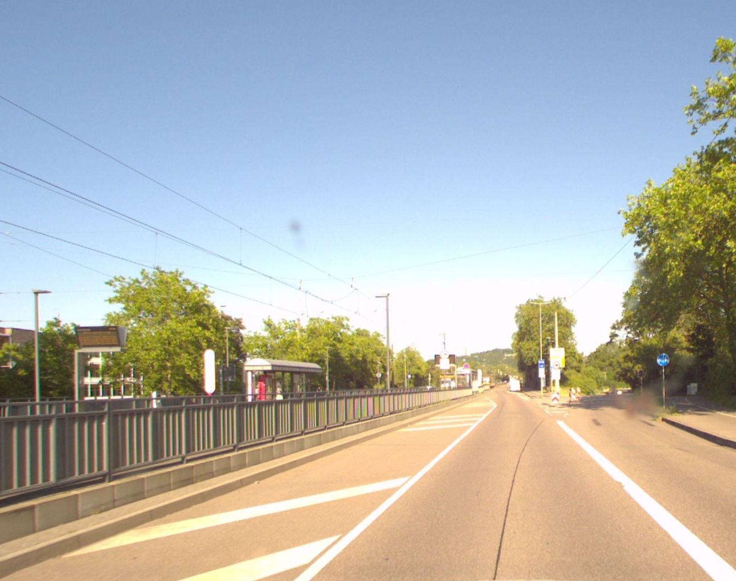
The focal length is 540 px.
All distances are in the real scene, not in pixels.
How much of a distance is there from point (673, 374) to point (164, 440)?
59.5 m

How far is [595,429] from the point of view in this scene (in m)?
17.0

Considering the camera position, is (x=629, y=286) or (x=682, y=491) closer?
(x=682, y=491)

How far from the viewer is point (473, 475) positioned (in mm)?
8557

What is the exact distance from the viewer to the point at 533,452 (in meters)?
11.3

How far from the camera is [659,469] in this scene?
27.0 ft

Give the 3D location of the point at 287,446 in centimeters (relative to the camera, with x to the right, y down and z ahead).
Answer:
(-154, 315, 1127)

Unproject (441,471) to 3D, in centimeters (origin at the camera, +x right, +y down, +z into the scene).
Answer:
(130, 318, 925)

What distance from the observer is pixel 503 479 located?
802cm

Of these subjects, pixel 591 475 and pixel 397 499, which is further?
pixel 591 475

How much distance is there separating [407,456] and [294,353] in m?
65.6

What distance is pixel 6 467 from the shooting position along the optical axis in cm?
590

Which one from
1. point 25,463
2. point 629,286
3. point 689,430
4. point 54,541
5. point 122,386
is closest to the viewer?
point 54,541

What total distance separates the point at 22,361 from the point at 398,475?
39689mm

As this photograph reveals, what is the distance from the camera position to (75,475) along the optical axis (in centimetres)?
656

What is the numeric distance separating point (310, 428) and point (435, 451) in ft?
9.58

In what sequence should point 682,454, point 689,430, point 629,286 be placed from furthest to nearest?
point 629,286
point 689,430
point 682,454

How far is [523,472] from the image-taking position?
8648 millimetres

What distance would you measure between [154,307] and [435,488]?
4591cm

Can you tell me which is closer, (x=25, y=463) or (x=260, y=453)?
(x=25, y=463)

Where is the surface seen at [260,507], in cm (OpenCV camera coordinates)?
(-133, 276, 709)

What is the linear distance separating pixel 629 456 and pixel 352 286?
22726 millimetres

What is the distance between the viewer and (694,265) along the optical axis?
26684 mm
